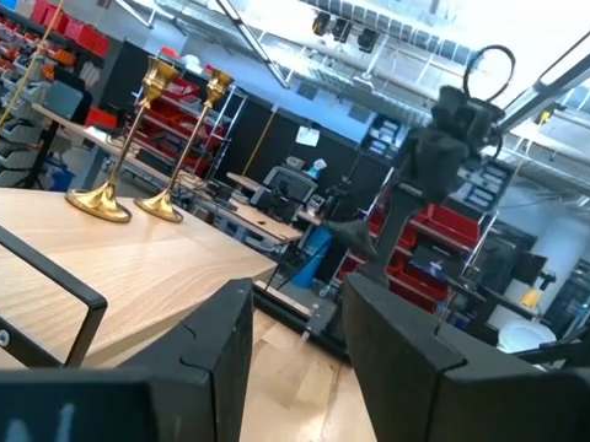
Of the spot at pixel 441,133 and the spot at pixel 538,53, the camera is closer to the spot at pixel 441,133.
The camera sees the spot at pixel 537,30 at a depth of 3.2 meters.
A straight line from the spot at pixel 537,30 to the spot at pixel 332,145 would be 2.2 meters long.
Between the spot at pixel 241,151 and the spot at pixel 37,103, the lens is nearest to the spot at pixel 37,103.
